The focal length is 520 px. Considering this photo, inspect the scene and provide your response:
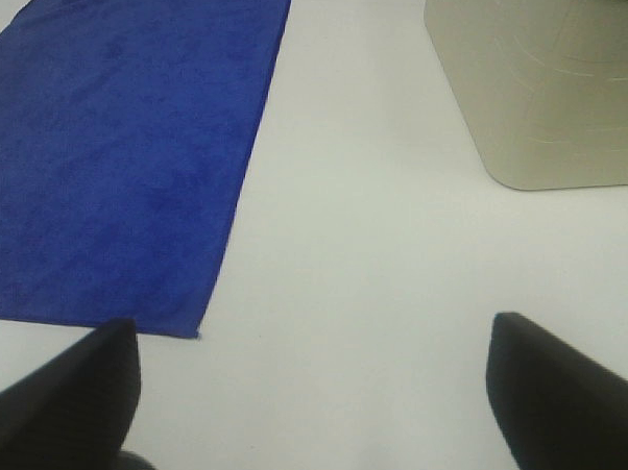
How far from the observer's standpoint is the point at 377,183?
0.491 metres

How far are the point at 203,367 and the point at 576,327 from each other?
0.280 meters

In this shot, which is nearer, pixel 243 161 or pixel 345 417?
pixel 345 417

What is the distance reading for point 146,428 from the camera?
356 millimetres

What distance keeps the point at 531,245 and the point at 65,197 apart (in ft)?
1.351

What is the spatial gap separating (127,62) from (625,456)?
2.037 feet

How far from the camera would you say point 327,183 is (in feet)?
1.608

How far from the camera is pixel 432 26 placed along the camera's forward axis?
59.4cm

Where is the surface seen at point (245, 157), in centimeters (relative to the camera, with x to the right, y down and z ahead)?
(-6.7, -7.5, 50.5)

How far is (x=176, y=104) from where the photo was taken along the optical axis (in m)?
0.548

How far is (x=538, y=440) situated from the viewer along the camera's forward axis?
10.1 cm

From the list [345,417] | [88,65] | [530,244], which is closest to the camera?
[345,417]

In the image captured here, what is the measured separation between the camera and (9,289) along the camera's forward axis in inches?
16.39

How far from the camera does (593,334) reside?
0.399m

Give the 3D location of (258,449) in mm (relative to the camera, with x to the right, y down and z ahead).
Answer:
(-37, 140, 349)

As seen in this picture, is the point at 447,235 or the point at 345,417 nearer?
the point at 345,417

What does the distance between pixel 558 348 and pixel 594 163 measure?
394mm

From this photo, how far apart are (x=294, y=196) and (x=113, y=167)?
0.175m

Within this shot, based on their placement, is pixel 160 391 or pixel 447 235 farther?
pixel 447 235

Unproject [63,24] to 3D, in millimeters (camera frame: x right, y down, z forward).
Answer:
(-307, -259, 636)

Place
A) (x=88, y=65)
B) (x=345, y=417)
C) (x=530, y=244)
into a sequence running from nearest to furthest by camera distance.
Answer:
(x=345, y=417), (x=530, y=244), (x=88, y=65)

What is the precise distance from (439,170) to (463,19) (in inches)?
5.54

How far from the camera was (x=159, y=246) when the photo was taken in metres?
0.441
